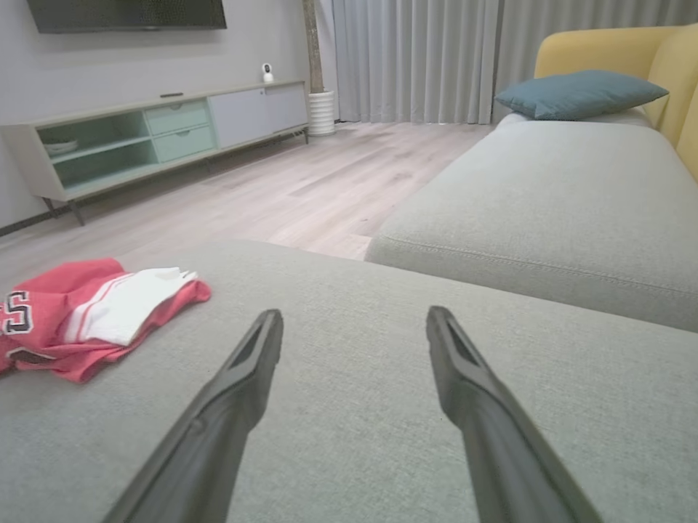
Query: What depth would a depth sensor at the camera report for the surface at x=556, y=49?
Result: around 2.3 m
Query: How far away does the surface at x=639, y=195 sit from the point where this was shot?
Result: around 0.6 m
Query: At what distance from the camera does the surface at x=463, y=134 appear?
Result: around 3.1 m
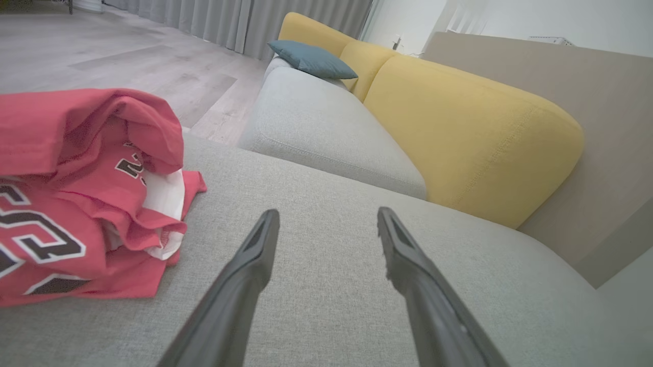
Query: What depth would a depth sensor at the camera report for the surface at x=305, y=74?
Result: around 1.4 m
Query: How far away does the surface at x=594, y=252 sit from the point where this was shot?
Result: around 0.6 m
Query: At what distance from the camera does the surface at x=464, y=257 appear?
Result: around 0.4 m
